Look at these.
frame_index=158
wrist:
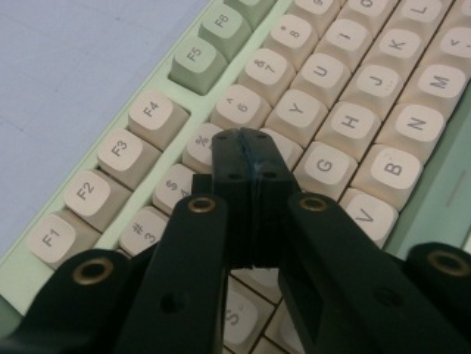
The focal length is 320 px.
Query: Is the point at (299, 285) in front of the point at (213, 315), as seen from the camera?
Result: No.
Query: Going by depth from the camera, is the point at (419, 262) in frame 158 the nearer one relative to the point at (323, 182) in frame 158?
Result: Yes.
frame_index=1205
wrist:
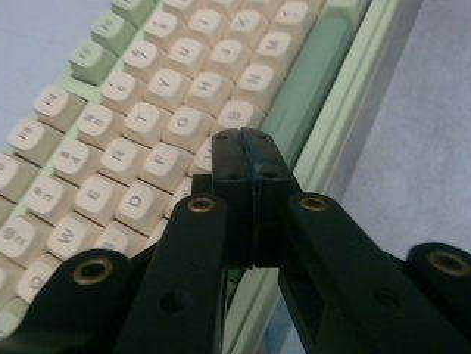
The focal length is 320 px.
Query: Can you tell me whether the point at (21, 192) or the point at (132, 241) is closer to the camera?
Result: The point at (132, 241).
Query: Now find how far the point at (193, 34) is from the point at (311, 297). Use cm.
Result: 15.2 cm.
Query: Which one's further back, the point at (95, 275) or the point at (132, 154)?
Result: The point at (132, 154).
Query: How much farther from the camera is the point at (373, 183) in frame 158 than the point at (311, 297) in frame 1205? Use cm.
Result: 6.3 cm.
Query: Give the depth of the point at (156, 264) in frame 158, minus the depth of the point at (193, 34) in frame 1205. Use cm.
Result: -11.5 cm.
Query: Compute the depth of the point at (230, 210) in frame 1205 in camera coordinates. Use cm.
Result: 8.8 cm.
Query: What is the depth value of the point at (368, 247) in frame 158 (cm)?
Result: 6.6 cm.
